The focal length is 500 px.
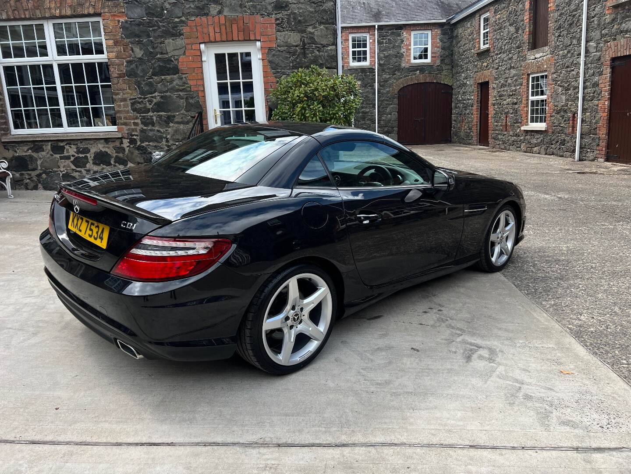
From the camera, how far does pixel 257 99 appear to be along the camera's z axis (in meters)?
9.13

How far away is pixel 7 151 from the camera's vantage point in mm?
9414

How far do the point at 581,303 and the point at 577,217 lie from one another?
3610mm

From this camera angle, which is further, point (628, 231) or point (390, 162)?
point (628, 231)

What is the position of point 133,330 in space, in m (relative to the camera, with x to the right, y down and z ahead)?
(-0.91, 0.46, 2.48)

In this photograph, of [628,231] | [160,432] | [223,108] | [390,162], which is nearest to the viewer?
[160,432]

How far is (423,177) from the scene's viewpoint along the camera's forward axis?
12.6 feet

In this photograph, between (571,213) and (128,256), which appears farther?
(571,213)

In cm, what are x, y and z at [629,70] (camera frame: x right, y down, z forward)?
(767, -406, 1220)

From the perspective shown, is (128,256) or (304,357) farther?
(304,357)

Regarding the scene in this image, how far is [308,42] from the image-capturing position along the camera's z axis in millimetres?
8781

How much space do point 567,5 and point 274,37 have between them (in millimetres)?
10298

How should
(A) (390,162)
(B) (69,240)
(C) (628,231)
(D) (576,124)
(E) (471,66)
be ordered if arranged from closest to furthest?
1. (B) (69,240)
2. (A) (390,162)
3. (C) (628,231)
4. (D) (576,124)
5. (E) (471,66)

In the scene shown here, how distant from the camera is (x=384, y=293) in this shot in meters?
3.55

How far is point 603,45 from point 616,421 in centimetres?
1343

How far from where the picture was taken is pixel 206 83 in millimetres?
9023

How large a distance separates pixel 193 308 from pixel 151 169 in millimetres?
1498

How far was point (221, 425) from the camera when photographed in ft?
8.20

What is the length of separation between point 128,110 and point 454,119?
59.8 ft

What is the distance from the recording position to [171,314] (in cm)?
243

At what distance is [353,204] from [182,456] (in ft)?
5.73

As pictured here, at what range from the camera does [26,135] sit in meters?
9.39

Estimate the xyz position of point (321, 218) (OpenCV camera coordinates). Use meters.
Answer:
(0.04, -0.11, 2.98)
